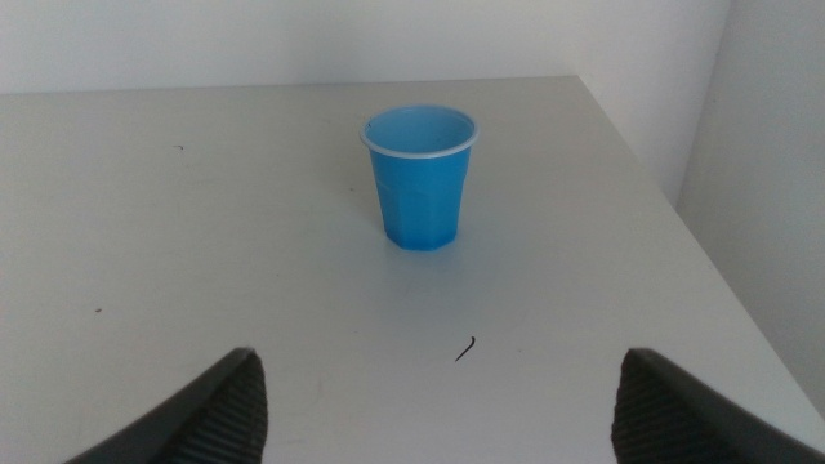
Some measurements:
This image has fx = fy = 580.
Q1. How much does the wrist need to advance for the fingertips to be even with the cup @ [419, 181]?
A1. 22.8 cm

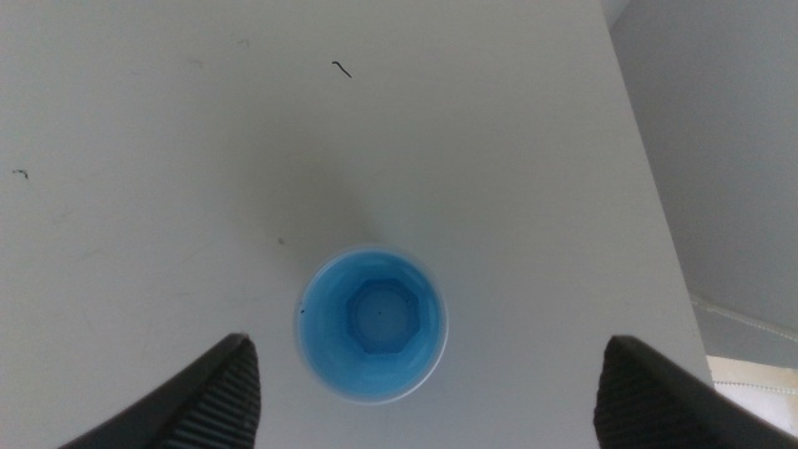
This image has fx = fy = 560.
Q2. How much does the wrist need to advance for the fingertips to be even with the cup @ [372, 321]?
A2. 19.9 cm

